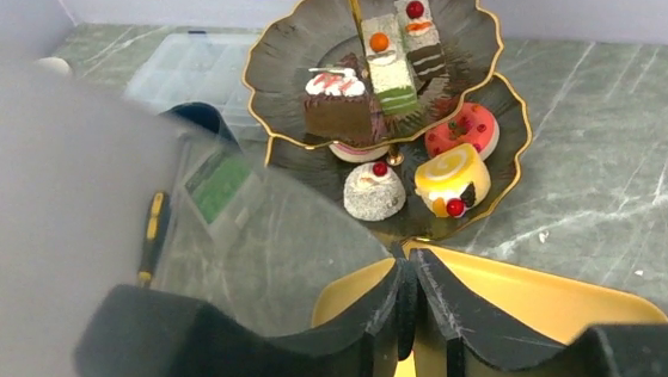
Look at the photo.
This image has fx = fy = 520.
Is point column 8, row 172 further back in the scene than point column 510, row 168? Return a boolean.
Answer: true
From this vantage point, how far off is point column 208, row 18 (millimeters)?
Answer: 762
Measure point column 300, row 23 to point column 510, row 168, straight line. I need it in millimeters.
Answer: 223
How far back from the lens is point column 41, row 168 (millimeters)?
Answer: 566
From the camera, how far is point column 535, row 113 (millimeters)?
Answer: 503
